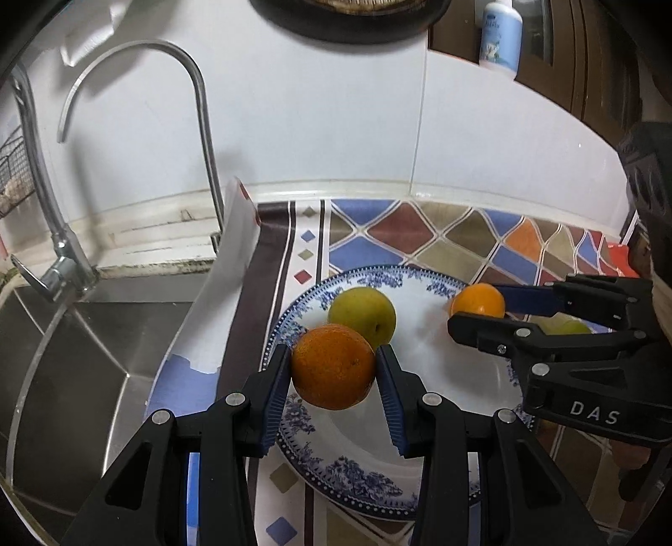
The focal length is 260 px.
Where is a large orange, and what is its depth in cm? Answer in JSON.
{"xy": [332, 359], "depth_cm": 10.2}
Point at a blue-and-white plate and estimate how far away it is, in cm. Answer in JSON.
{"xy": [344, 454], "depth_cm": 12.9}
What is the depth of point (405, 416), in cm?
7.0
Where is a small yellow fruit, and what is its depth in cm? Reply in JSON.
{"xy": [365, 310], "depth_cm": 16.6}
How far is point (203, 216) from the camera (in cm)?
30.8
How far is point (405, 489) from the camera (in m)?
0.109
